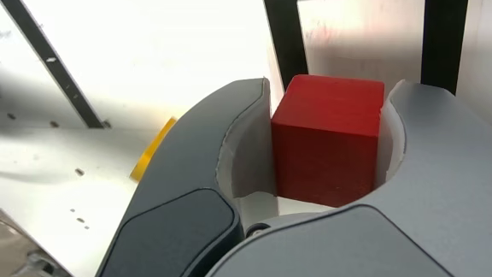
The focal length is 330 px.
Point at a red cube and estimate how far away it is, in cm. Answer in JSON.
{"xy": [325, 120], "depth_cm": 11.8}
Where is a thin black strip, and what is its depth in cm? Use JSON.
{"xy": [14, 5], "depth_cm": 22.8}
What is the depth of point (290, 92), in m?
0.134
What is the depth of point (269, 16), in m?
0.183
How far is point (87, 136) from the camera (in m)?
0.304
